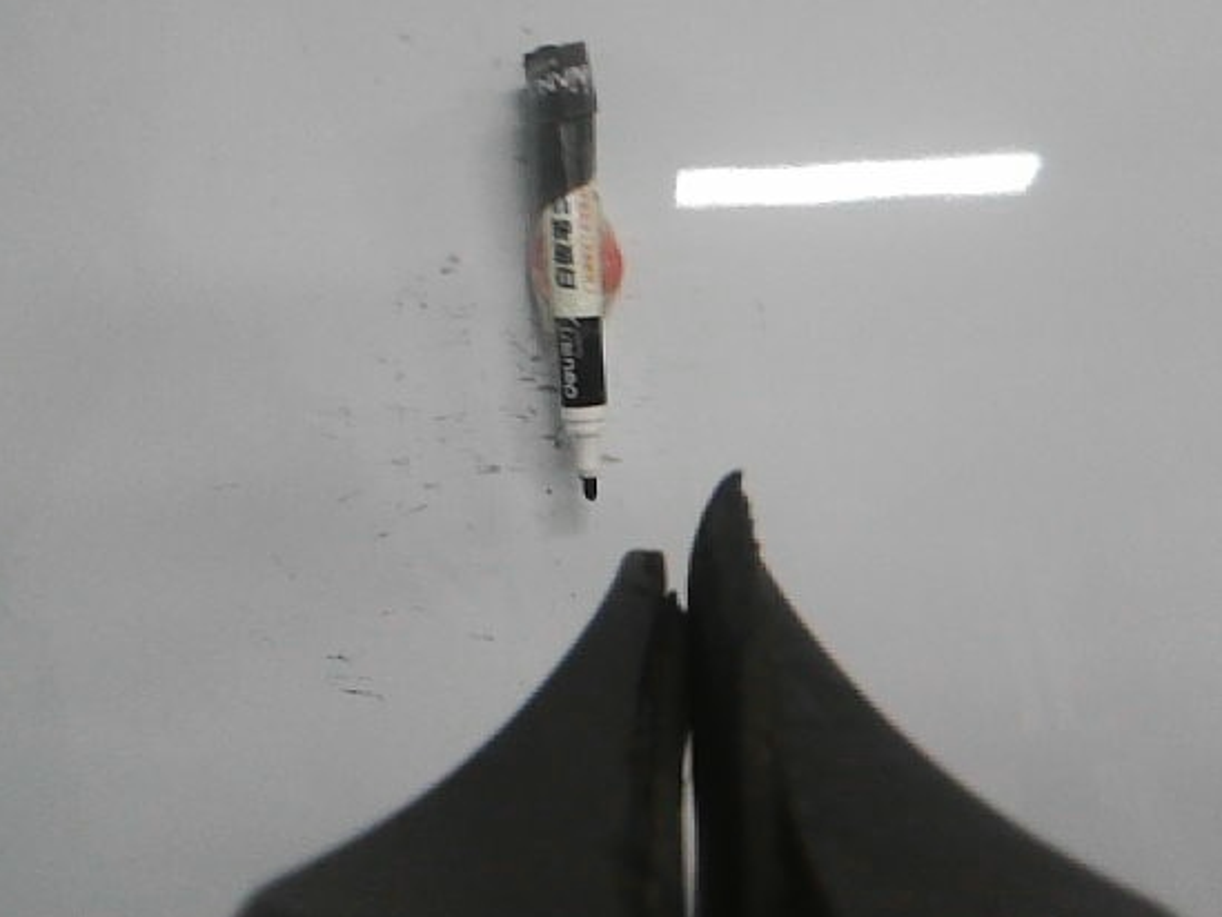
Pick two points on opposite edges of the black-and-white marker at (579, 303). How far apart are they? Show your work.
Real size ≈ 13.4 cm
Edges: (554, 44), (598, 485)
Apparent size = √((598 - 554)² + (485 - 44)²) = 443 px
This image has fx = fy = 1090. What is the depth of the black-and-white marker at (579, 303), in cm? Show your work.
Distance from the camera = focal length × real size / apparent size = 1090 × 13.4 / 443 = 33.0 cm
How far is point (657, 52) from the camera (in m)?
0.348
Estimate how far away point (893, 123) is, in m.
0.357
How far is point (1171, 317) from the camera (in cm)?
37.3
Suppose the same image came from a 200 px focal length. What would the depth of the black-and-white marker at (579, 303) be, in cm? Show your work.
Distance from the camera = focal length × real size / apparent size = 200 × 13.4 / 443 = 6.0 cm
